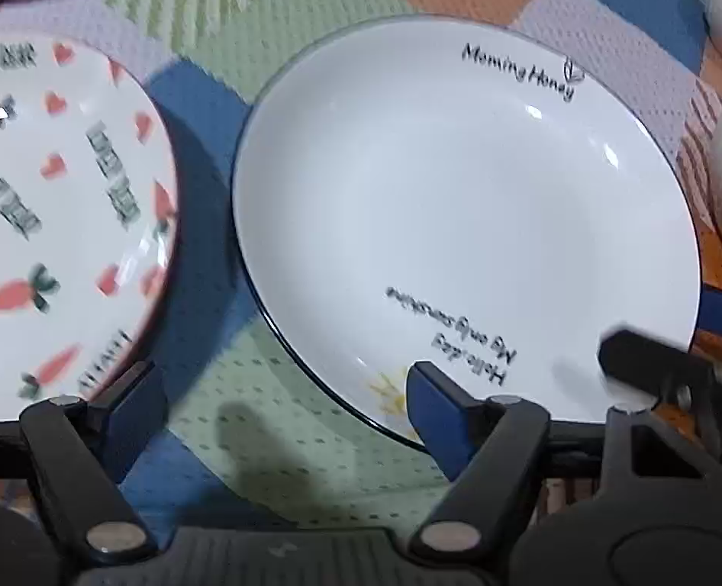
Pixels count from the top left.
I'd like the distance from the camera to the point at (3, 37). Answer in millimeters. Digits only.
205
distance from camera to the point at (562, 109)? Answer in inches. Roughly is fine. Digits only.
10
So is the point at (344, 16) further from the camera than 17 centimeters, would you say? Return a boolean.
True
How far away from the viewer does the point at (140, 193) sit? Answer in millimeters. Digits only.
202
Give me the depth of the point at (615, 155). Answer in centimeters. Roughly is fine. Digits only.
25
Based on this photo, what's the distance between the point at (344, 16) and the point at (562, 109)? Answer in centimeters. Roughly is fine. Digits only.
13
